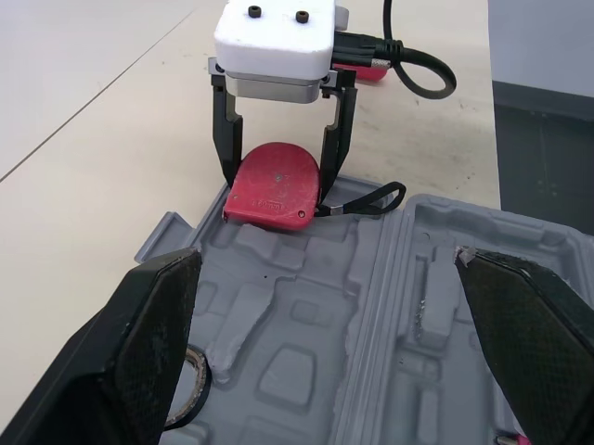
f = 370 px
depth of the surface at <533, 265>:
7.6 centimeters.
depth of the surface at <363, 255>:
23.5 centimeters.
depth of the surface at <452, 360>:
19.7 centimeters.
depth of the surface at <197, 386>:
18.7 centimeters.
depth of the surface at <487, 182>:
29.4 centimeters.
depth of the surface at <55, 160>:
31.6 centimeters.
